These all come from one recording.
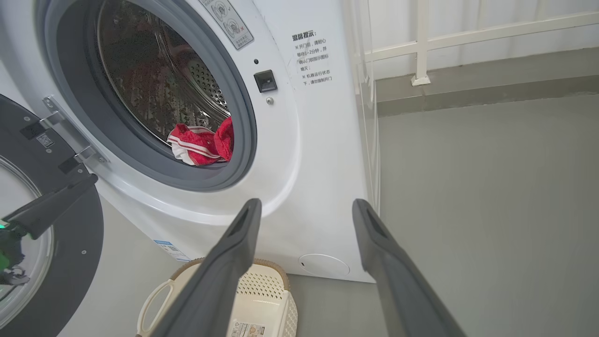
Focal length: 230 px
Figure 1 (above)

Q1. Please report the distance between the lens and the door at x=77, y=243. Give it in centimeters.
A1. 36.8

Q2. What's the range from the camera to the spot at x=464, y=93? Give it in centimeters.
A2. 84.1

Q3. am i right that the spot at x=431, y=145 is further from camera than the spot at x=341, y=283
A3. yes

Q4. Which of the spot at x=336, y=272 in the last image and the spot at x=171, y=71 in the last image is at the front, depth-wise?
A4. spot at x=336, y=272 in the last image

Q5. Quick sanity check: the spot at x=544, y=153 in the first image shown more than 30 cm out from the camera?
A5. yes

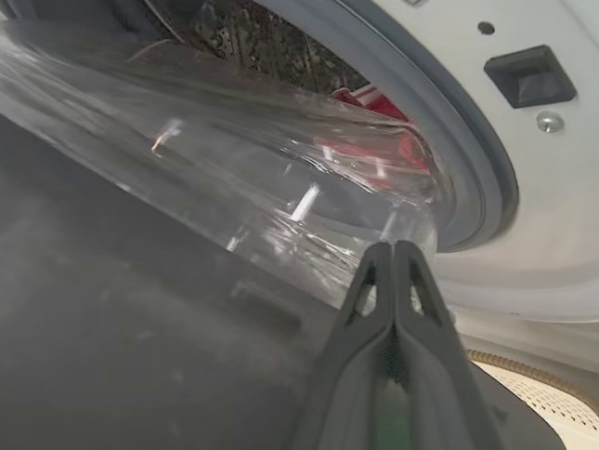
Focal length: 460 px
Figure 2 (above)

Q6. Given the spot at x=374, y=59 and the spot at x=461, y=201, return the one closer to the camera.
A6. spot at x=374, y=59

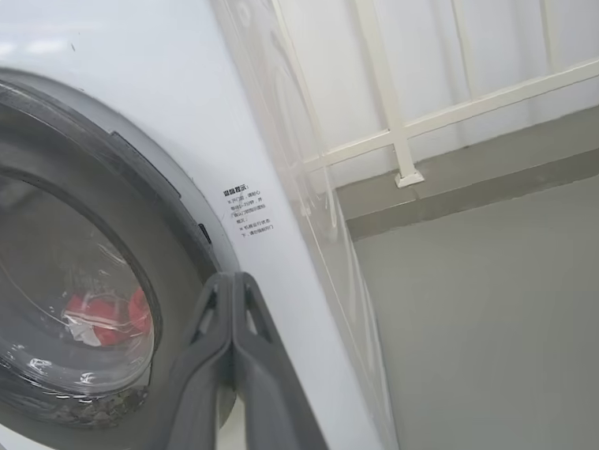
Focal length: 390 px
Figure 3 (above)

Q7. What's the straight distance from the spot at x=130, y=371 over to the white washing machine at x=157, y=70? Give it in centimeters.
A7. 33.5

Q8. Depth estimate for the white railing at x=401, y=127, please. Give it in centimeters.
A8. 107.9

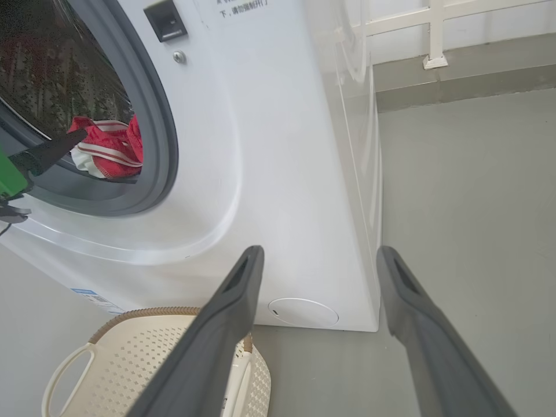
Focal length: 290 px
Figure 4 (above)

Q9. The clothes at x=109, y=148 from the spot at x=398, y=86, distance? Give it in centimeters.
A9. 77.9

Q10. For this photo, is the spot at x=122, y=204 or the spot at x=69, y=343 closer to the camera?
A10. spot at x=122, y=204

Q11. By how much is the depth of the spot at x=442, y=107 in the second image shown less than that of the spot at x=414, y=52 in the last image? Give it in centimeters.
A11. 71.4

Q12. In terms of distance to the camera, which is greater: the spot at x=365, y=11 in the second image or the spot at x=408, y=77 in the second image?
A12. spot at x=408, y=77 in the second image

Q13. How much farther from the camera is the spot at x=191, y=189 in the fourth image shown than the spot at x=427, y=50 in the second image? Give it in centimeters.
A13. 17.2

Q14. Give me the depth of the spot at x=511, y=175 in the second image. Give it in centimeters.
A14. 17.0

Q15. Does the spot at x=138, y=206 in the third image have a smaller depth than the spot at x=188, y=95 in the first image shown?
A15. yes

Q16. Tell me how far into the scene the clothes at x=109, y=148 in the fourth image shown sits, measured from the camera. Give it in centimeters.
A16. 37.2

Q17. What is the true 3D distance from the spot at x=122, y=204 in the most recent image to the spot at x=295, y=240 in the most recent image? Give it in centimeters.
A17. 20.8

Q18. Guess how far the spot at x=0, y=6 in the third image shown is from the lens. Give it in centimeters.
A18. 23.8

